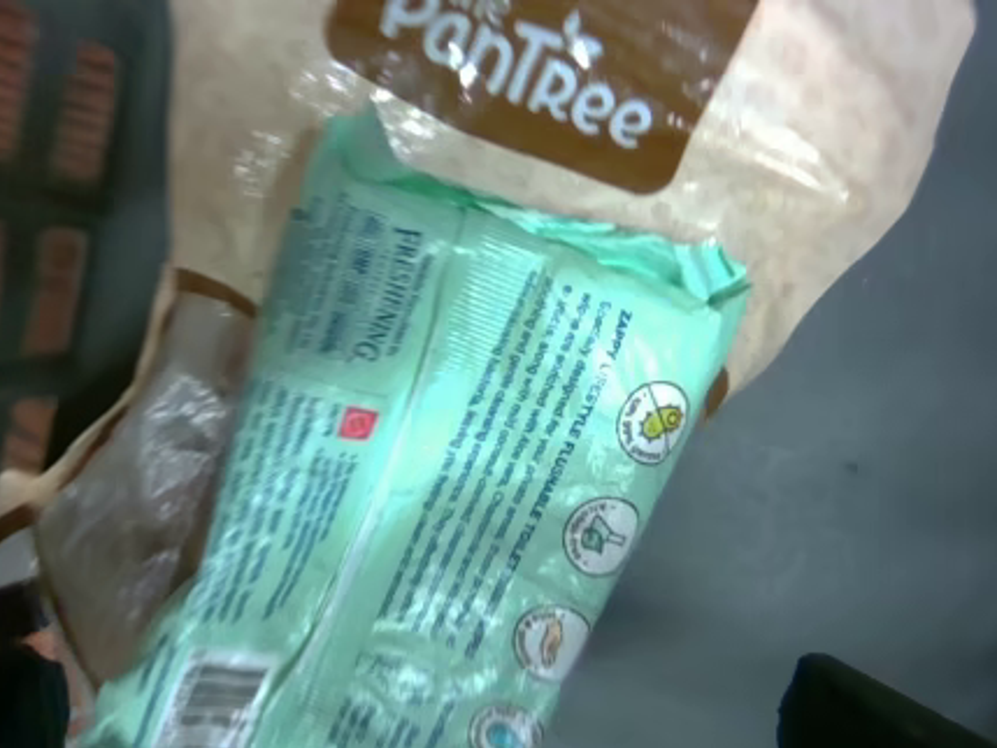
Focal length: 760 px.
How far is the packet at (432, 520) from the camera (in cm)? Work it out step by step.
Physical span: about 6.2 cm
Edge pixels: (235, 441), (610, 591)
Apparent span = sqrt((610 - 235)^2 + (591 - 441)^2) = 404 px
Distance from the camera = focal length * physical span / apparent span = 760 * 6.2 / 404 = 11.7 cm
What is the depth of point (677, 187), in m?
0.134
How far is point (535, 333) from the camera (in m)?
0.109
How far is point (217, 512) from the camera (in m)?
0.117
